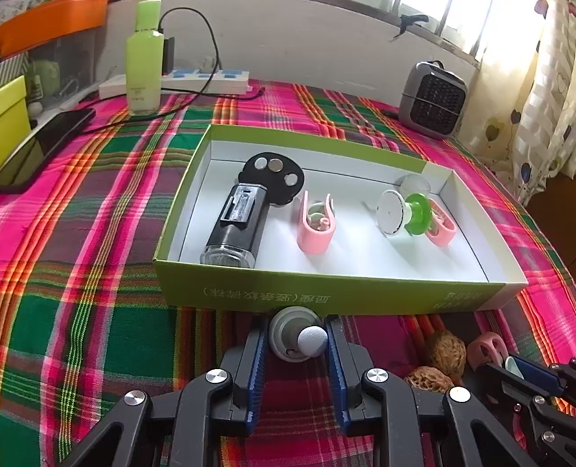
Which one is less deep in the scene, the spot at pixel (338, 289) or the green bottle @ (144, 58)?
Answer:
the spot at pixel (338, 289)
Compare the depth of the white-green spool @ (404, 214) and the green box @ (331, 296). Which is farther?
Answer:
the white-green spool
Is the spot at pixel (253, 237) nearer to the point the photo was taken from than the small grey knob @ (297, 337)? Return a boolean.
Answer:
false
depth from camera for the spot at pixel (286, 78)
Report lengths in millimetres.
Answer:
551 mm
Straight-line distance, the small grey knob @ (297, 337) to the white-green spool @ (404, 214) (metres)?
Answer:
0.117 m
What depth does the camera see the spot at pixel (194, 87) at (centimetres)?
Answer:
35.8 cm
